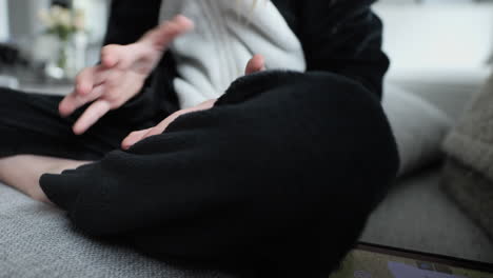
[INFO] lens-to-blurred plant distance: 197.2 centimeters
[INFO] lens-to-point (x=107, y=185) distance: 43.8 centimeters
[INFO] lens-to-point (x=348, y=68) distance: 65.5 centimeters
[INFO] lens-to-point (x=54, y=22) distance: 195.1 centimeters
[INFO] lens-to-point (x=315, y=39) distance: 66.5 centimeters
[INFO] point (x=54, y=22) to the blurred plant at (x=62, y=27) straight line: 3.9 centimeters
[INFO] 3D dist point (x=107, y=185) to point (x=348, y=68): 38.8 centimeters
